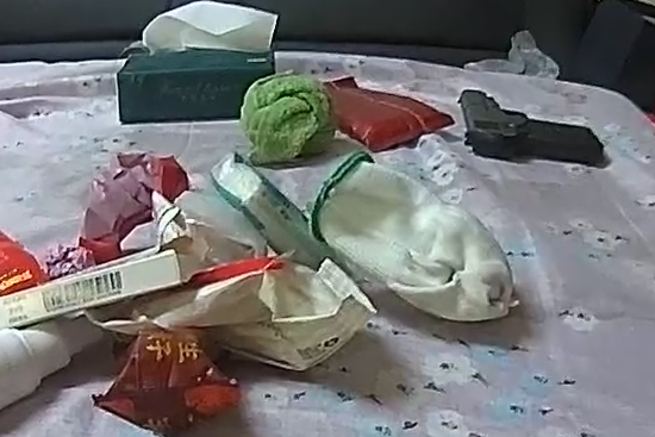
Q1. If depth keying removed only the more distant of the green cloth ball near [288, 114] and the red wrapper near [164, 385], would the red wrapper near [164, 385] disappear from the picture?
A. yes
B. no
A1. B. no

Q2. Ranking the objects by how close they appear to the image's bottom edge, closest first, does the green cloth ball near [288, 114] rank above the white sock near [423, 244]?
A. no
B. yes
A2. A. no

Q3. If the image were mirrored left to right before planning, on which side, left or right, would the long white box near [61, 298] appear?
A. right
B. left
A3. A. right

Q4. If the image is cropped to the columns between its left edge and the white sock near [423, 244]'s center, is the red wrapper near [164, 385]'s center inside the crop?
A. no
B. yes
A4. B. yes

